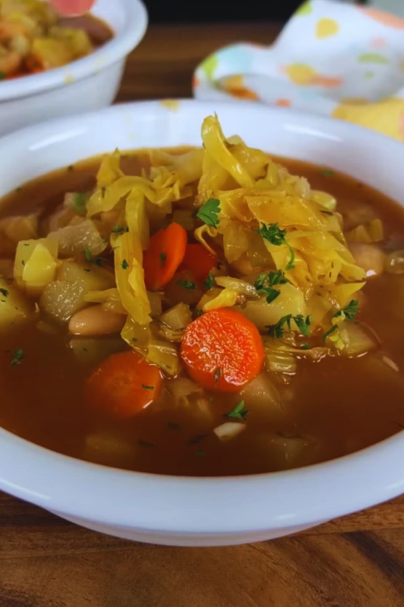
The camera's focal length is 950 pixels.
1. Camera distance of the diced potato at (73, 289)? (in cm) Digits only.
28.9
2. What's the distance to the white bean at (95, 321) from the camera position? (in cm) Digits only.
28.3
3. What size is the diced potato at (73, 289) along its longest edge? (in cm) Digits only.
2.2
